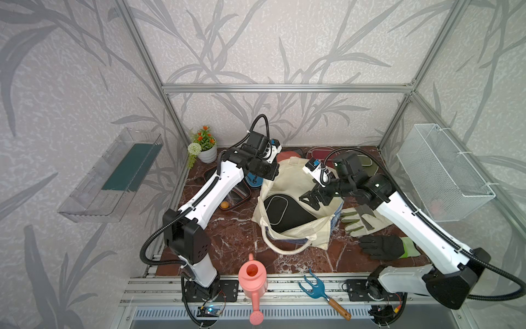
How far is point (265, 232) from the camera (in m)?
0.722
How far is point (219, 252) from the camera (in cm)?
84.5
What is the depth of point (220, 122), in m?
1.138
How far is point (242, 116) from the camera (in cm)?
110.7
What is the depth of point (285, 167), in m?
0.845
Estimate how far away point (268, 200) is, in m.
0.963
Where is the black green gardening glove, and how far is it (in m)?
(380, 247), 0.839 m
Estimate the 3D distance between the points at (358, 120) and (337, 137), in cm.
15.6
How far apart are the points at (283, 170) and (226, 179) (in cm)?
36.8
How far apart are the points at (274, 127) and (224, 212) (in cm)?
54.2
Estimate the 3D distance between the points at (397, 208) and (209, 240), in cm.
45.0
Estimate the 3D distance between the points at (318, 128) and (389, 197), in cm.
76.8
